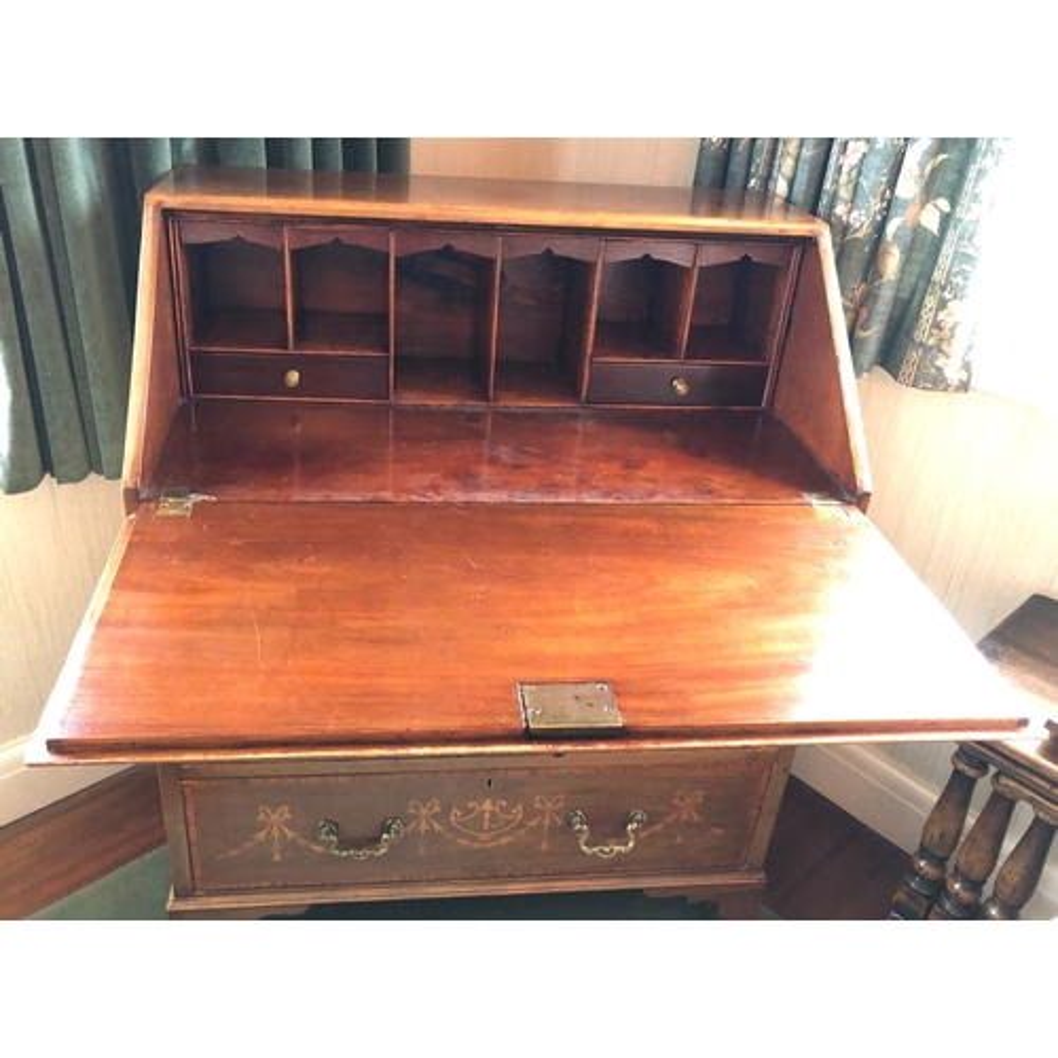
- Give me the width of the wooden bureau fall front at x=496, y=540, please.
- 2.3 feet.
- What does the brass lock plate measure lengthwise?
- 0.3 feet.
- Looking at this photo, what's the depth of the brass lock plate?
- 3.9 feet.
